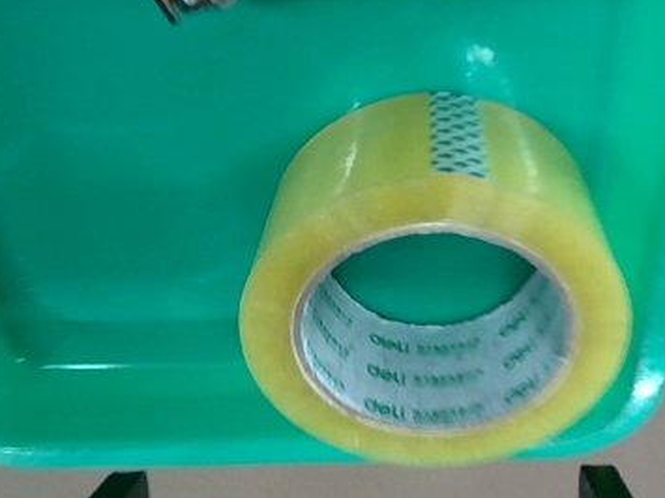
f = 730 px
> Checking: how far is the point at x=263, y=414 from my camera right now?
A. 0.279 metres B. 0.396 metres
A. 0.279 metres
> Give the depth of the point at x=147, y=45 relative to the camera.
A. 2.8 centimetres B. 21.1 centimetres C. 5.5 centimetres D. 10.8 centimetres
B. 21.1 centimetres
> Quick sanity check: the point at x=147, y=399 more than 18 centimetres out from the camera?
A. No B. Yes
B. Yes
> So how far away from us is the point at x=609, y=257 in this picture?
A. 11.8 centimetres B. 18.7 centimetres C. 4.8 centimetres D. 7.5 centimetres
B. 18.7 centimetres
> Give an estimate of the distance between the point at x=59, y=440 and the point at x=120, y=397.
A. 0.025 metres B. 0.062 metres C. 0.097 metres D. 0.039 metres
A. 0.025 metres
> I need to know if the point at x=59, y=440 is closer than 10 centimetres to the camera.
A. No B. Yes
A. No
